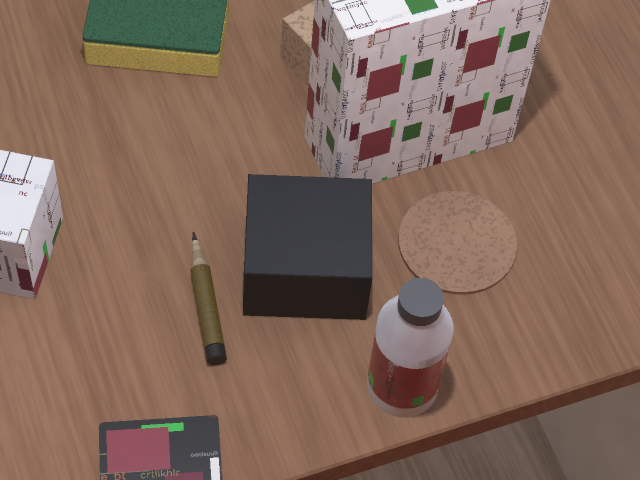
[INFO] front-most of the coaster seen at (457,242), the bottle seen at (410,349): bottle
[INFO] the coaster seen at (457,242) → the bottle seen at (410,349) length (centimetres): 18.0
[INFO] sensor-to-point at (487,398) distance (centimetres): 114.4
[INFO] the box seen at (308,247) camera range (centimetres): 112.9
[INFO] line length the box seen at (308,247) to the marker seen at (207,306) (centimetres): 9.1
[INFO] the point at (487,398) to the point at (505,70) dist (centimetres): 24.7
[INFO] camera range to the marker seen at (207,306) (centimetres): 115.5
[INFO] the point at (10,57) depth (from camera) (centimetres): 128.6
